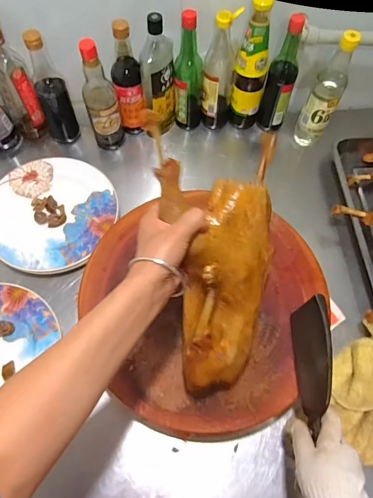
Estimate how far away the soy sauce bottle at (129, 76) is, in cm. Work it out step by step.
Edges: (119, 18), (132, 134)
True size ~ 24.2 cm
Size in pixels = sqrt((132 - 119)**2 + (134 - 18)**2) = 117 px
Focal length ~ 370 px
Distance from the camera = focal length * true size / size in pixels = 370 * 24.2 / 117 = 76.5 cm
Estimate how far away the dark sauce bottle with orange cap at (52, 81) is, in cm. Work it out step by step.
Edges: (30, 29), (68, 143)
True size ~ 24.9 cm
Size in pixels = sqrt((68 - 30)**2 + (143 - 29)**2) = 120 px
Distance from the camera = focal length * true size / size in pixels = 370 * 24.9 / 120 = 76.8 cm
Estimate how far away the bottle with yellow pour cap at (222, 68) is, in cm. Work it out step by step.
Edges: (227, 10), (208, 128)
True size ~ 25.3 cm
Size in pixels = sqrt((227 - 208)**2 + (128 - 10)**2) = 120 px
Distance from the camera = focal length * true size / size in pixels = 370 * 25.3 / 120 = 78.0 cm
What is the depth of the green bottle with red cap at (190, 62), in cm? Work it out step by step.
Edges: (188, 8), (187, 130)
True size ~ 25.7 cm
Size in pixels = sqrt((188 - 187)**2 + (130 - 8)**2) = 122 px
Distance from the camera = focal length * true size / size in pixels = 370 * 25.7 / 122 = 77.9 cm
